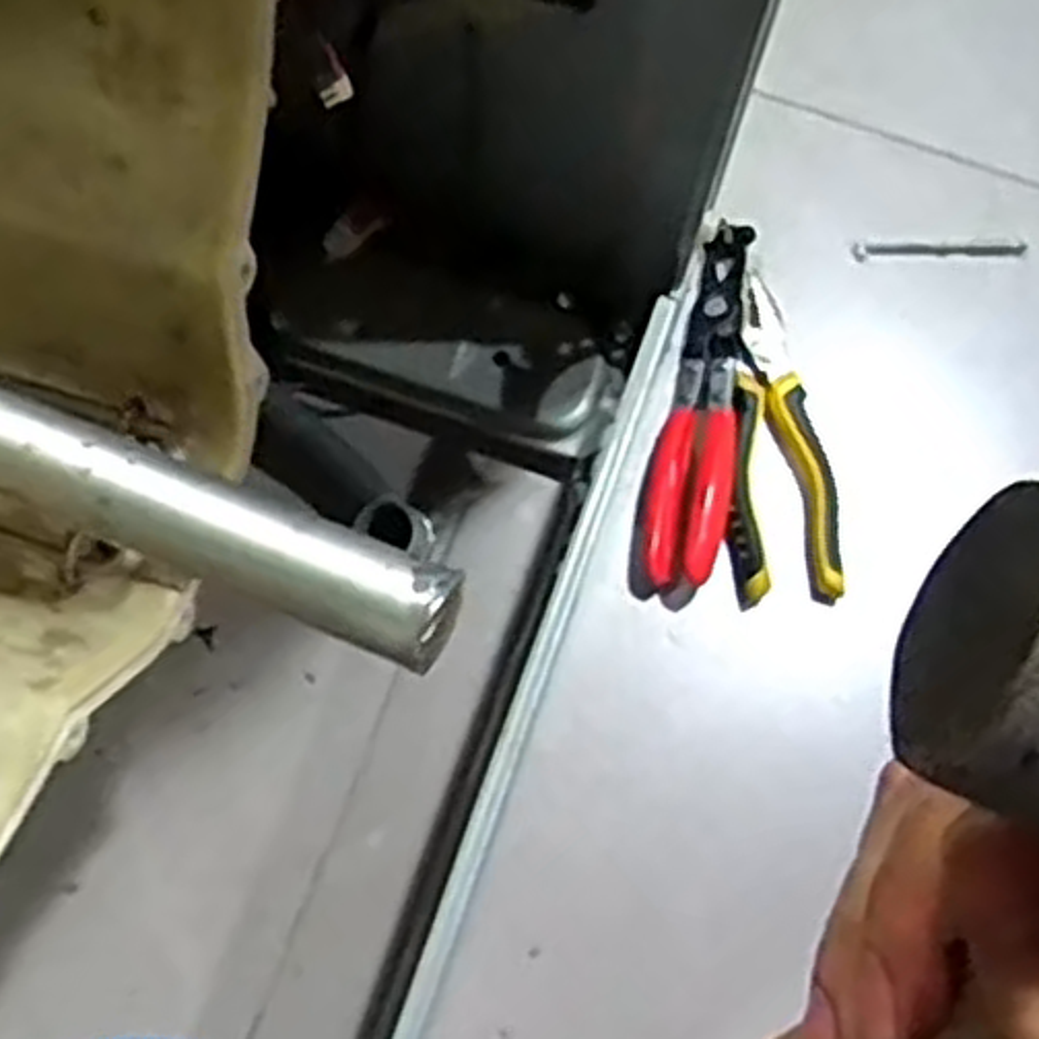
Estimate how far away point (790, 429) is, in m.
0.721
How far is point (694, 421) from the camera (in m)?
0.724
